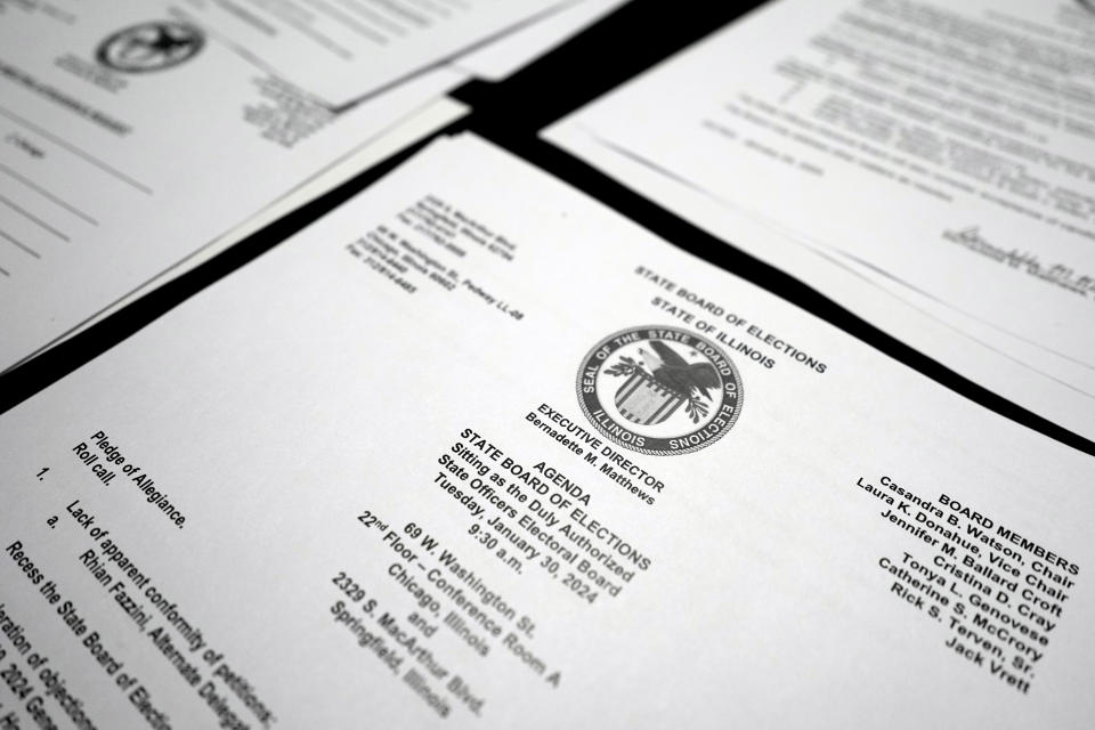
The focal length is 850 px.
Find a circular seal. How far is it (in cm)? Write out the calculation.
Position in the image: (659, 390)
Opposite edges: (577, 379), (741, 402)
Apparent size = √((741 − 577)² + (402 − 379)²) = 166 px
Physical size ≈ 2.9 cm
Depth = focal length × physical size / apparent size = 850 × 2.9 / 166 = 14.8 cm
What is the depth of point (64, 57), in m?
0.203
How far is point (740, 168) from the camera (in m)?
0.183
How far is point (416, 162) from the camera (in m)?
0.183
